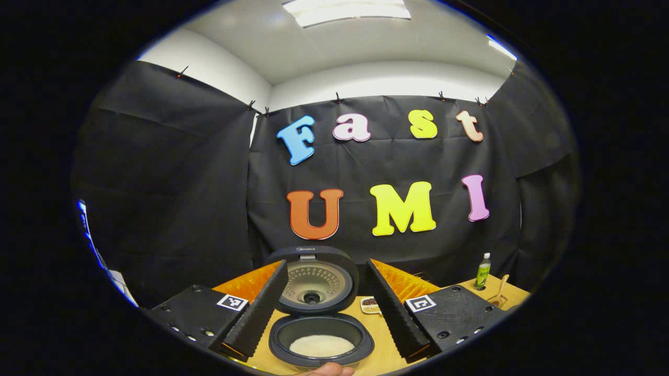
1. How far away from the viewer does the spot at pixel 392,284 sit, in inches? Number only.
3.8
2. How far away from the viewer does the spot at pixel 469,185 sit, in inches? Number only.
27.4
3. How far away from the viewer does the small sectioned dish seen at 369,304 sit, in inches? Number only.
21.5
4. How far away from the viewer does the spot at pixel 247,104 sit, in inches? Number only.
39.4
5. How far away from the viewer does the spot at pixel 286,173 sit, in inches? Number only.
38.5
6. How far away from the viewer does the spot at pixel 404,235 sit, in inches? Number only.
30.1
